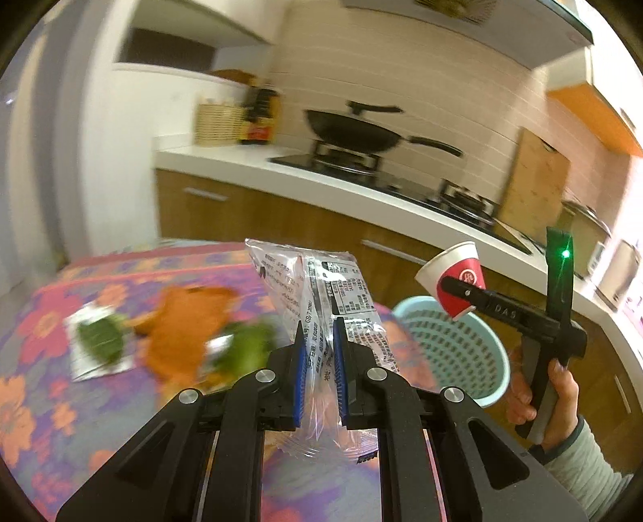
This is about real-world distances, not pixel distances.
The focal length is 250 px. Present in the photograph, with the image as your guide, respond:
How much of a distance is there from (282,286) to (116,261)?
342mm

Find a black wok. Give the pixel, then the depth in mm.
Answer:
(355, 133), 612 mm

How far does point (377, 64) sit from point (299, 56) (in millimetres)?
344

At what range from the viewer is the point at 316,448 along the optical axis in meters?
0.098

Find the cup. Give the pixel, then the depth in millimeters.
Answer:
(458, 262), 254 millimeters

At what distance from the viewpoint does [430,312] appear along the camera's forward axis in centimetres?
51.0

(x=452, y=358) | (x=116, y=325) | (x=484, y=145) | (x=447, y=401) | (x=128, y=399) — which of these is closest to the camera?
(x=447, y=401)

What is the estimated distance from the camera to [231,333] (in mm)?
193

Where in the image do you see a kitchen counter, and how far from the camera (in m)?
[361, 191], 0.496 m

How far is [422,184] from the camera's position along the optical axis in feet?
3.119

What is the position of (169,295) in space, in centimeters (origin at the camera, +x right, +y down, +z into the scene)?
(-13.9, 3.1, 19.5)

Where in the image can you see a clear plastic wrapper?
(314, 289)

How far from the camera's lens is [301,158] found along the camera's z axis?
27.19 inches

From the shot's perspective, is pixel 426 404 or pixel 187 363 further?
pixel 187 363

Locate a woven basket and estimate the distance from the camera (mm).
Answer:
(219, 123), 669 mm

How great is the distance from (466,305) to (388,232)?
0.278 meters

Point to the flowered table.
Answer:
[47,386]

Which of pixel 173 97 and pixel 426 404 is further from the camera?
pixel 173 97

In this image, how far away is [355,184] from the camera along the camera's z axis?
533 millimetres

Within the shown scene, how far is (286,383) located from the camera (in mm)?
74

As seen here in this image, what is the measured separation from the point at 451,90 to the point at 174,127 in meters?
1.027

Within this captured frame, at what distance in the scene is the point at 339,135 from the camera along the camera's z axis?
0.641 meters

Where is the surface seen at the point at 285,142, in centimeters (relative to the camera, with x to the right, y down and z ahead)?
(-16.0, -53.0, 101.9)
